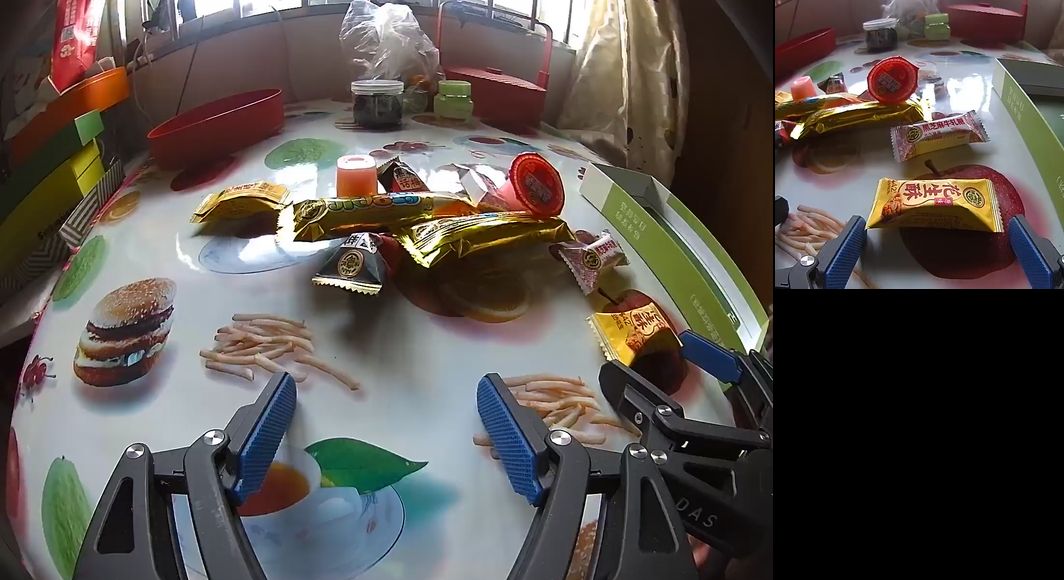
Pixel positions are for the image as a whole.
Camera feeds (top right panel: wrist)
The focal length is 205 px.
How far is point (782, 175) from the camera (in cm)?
14.8
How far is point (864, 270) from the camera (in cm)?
10.1
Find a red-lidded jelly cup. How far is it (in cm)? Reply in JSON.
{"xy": [892, 80], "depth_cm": 16.9}
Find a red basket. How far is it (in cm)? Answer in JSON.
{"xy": [983, 17], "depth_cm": 36.7}
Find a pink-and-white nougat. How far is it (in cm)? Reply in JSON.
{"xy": [938, 136], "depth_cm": 15.1}
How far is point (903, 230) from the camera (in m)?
0.12
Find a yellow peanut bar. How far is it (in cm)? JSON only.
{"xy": [935, 206], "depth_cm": 10.7}
